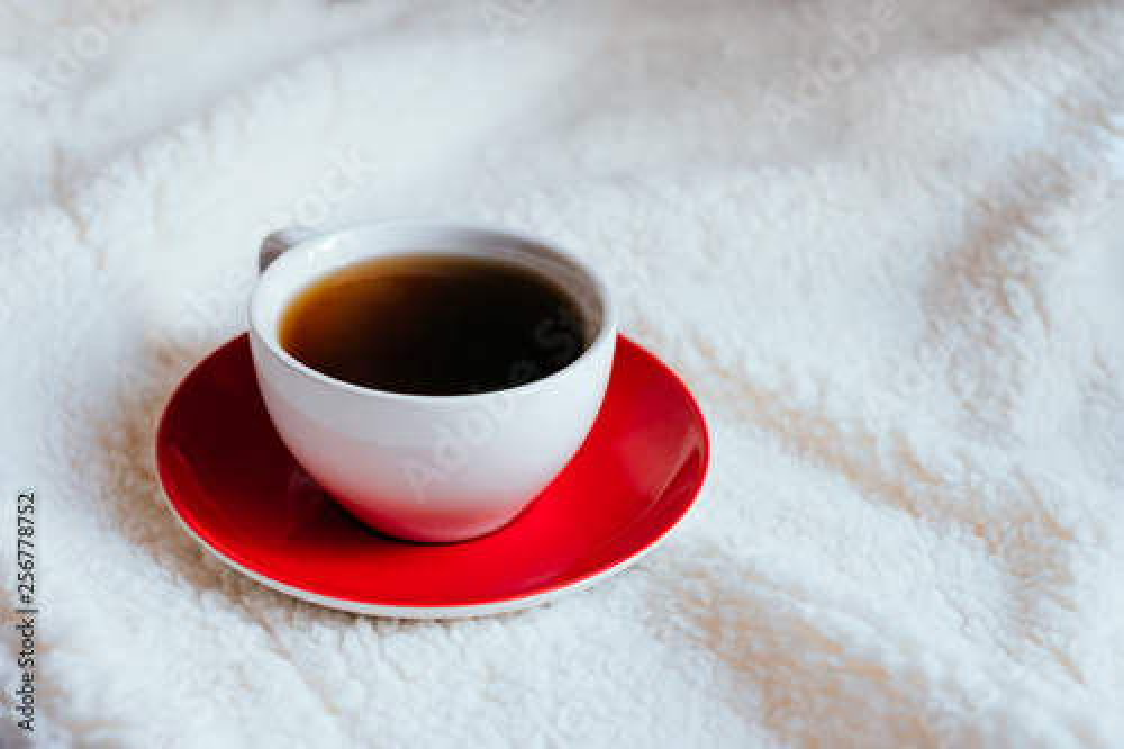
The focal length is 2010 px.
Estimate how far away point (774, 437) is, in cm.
62.2
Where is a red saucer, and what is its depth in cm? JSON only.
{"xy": [408, 574], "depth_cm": 53.8}
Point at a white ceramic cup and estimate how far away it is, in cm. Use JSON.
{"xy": [412, 430], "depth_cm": 51.4}
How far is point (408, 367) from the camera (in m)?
0.55
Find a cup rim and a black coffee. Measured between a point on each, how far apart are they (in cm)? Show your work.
Cup rim: at (468, 226), depth ≈ 58.6 cm
Black coffee: at (434, 325), depth ≈ 56.8 cm
Gap across the image ≈ 3.1 cm
Depth gap = 58.6 - 56.8 = 1.8 cm
Total distance = √(gap across the image² + depth gap²) = √(3.1² + 1.8²) = 3.6 cm
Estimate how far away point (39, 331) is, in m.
0.61
